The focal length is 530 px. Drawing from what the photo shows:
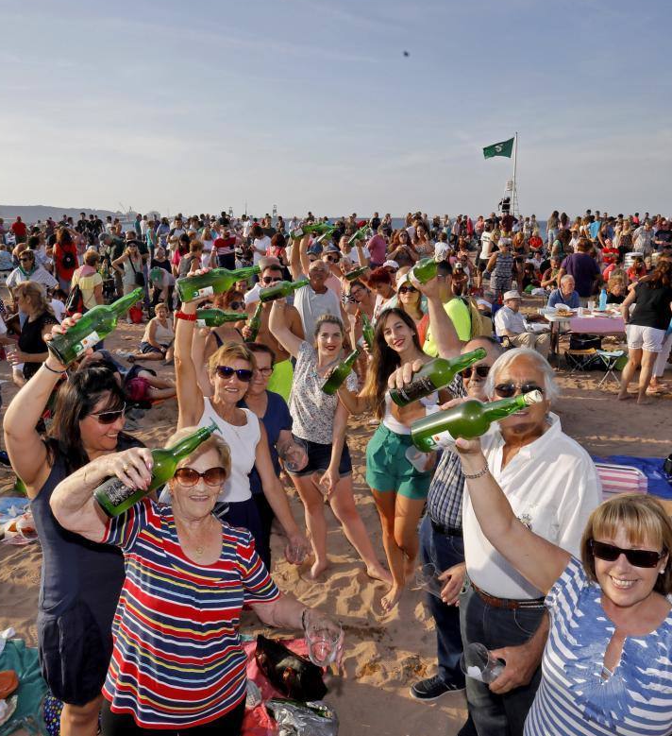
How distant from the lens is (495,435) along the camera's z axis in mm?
2324

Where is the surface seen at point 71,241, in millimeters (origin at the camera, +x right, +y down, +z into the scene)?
(-5247, -2508, 10506)

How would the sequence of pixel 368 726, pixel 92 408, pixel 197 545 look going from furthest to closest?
pixel 368 726 > pixel 92 408 > pixel 197 545

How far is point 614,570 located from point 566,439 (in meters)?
0.61

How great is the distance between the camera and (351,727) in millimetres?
2989

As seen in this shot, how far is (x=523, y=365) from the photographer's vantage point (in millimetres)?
2244

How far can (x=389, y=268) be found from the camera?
754 cm

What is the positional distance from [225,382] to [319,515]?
5.55ft

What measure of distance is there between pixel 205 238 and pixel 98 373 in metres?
11.2

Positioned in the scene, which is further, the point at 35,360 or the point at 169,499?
the point at 35,360

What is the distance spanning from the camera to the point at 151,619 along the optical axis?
6.08ft

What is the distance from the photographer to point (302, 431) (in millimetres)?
3973

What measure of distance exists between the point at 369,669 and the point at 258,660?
722mm

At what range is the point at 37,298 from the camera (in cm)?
517

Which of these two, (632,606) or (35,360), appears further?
(35,360)

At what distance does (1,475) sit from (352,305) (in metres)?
4.28

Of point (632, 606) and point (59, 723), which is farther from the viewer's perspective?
point (59, 723)

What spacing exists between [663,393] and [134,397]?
7797 millimetres

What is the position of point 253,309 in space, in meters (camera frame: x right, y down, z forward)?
(-0.89, -0.63, 5.68)

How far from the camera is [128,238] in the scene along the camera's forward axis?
11.9 meters

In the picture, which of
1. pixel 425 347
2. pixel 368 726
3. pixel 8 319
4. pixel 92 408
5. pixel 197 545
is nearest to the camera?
pixel 197 545

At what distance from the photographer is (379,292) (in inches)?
262

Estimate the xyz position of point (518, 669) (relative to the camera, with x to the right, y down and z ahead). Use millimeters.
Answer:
(674, 1112, 1963)
